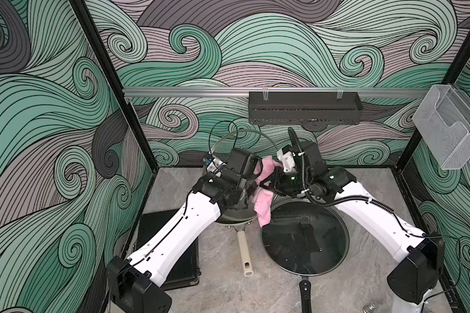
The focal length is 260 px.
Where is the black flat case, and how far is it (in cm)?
(185, 266), 49.4 cm
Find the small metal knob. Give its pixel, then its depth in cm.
(368, 309), 80.4 cm
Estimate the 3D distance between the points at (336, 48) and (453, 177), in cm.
62.2
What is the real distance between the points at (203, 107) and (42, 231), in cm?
66.5
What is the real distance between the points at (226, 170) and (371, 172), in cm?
87.0
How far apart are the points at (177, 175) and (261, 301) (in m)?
0.69
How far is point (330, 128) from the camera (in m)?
1.12
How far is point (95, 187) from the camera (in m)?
0.86
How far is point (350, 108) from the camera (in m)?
0.97
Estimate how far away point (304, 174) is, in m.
0.61
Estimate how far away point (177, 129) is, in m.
1.13
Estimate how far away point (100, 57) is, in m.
0.86
